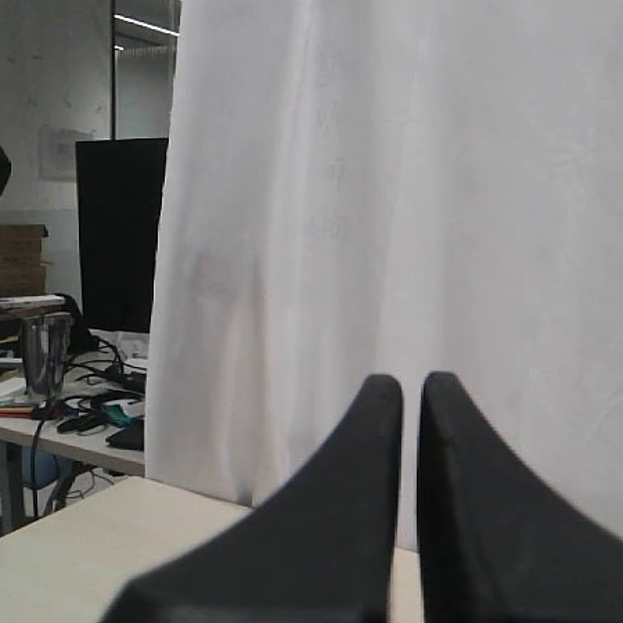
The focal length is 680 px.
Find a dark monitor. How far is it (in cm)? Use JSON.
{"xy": [119, 172], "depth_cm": 130.2}
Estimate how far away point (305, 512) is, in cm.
7.2
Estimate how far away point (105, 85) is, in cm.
488.6
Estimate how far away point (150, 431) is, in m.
1.017
